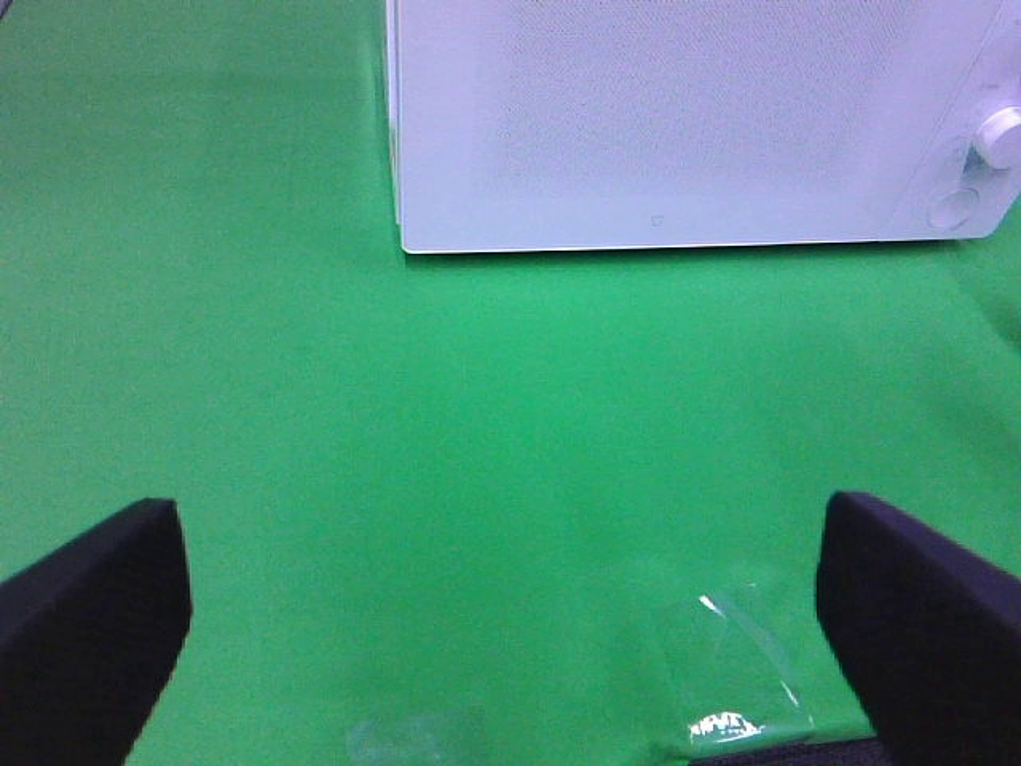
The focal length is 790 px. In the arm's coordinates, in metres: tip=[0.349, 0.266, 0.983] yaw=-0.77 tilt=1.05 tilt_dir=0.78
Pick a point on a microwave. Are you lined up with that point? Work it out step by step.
Microwave: pixel (670, 130)
Where the gripper would land if it went straight down: below the image
Offset right in the image ≈ 0.111 m
Offset up in the image ≈ 0.360 m
Image right, in the arm's axes = (cos(yaw), sin(yaw)) = (cos(-0.77), sin(-0.77)) = (0.718, -0.696)
Image up, in the arm's axes = (-sin(yaw), cos(yaw)) = (0.696, 0.718)
Move = offset right × image right + offset up × image up = 0.111 × (0.718, -0.696) + 0.360 × (0.696, 0.718) = (0.330, 0.181) m
Target = tip + move = (0.349, 0.266) + (0.330, 0.181) = (0.679, 0.447) m
Distance to move = √(0.330² + 0.181²) = 0.376 m
Lined up (within 0.02 m)? 0.376 ≥ 0.02, so no
